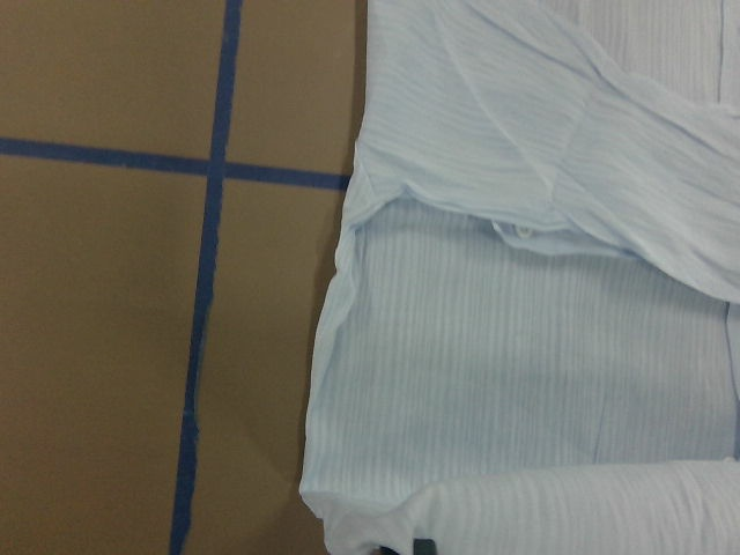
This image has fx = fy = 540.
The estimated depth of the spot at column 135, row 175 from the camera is 11.9 inches.
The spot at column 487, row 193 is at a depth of 12.7 inches.
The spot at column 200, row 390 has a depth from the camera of 11.5 inches.
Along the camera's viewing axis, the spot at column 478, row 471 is 12.2 inches out.
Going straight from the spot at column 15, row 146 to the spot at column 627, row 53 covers 15.3 inches.
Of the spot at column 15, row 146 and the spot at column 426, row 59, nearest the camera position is the spot at column 15, row 146.
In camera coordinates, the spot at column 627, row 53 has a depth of 14.6 inches.
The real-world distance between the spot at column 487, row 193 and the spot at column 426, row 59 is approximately 3.9 inches.
